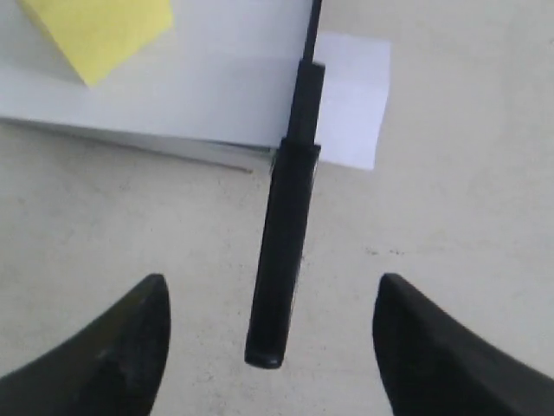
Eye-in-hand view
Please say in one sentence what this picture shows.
The picture shows a long black stepped rod lying across a pale surface and a flat white item, with something yellow at the top left and two dark gripper fingers at the bottom.
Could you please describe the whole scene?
A long black rod-like object with stepped, thicker sections lies on a pale surface, partly over a flat white item. A piece of something yellow rests on the white item at the top left. Two blurry dark gripper fingers reach in from the bottom corners.
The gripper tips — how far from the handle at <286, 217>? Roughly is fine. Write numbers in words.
Seven centimetres
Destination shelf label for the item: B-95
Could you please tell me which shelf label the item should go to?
B-95
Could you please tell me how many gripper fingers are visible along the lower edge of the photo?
Two
